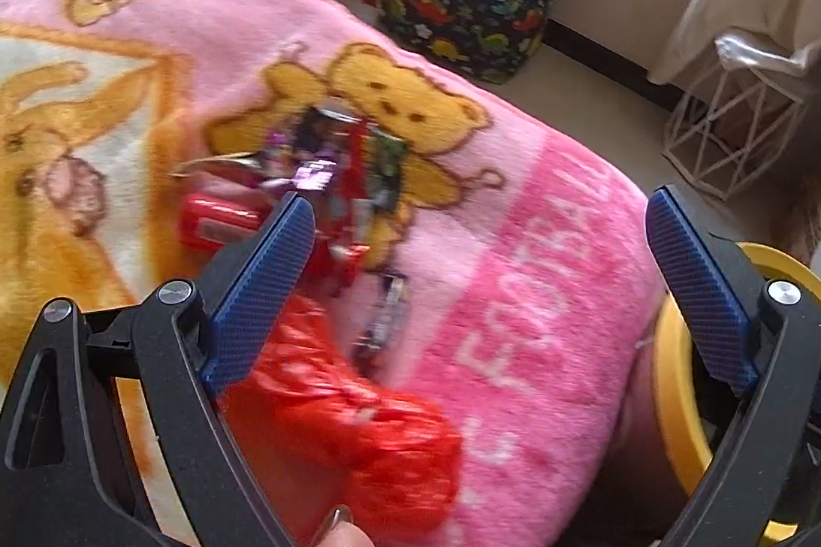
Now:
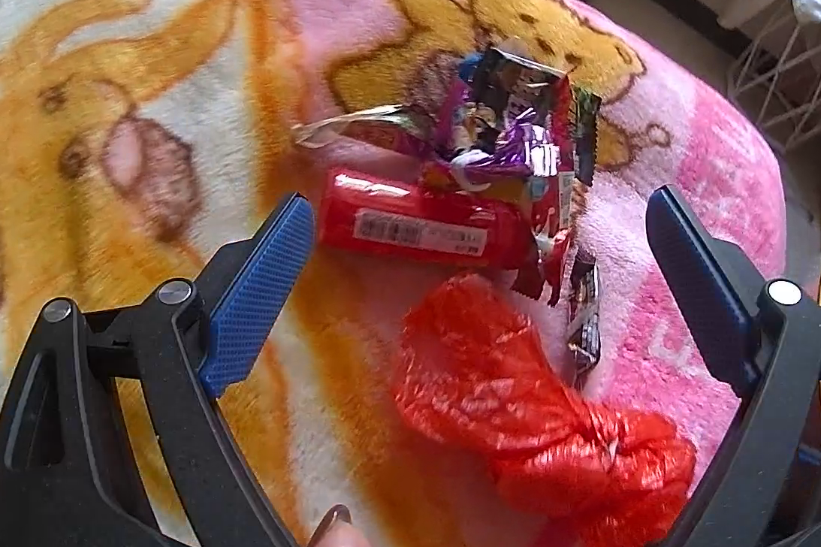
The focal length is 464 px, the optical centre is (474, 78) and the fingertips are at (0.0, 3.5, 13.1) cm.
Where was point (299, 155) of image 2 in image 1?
[177, 185]
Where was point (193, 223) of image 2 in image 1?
[99, 225]
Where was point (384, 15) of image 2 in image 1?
[254, 86]
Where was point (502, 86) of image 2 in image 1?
[318, 135]
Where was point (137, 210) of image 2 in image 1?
[64, 215]
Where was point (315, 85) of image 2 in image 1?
[195, 137]
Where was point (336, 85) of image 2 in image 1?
[211, 137]
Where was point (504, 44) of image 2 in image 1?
[343, 106]
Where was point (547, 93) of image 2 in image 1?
[350, 140]
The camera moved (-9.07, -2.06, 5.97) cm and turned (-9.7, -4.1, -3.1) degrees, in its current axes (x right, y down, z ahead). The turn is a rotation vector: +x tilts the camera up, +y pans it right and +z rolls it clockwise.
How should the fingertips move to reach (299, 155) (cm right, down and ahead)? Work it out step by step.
In image 1: (177, 185)
Lens distortion: too large to triangulate
Depth by eye: about 20.9 cm
Right of the camera: about -8.4 cm
Down from the camera: about 3.7 cm
From the fingertips = (right, down, depth) - fingertips = (-8.4, 3.7, 20.9) - (0.0, 3.5, 13.1) = (-8.4, 0.2, 7.8) cm
Would the fingertips close on that exact spot? no
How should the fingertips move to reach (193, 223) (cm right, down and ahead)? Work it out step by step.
In image 1: (99, 225)
Lens distortion: too large to triangulate
Depth by eye: about 16.3 cm
Right of the camera: about -11.9 cm
Down from the camera: about 6.1 cm
From the fingertips = (right, down, depth) - fingertips = (-11.9, 6.1, 16.3) - (0.0, 3.5, 13.1) = (-11.9, 2.6, 3.2) cm
Would the fingertips close on that exact spot? no
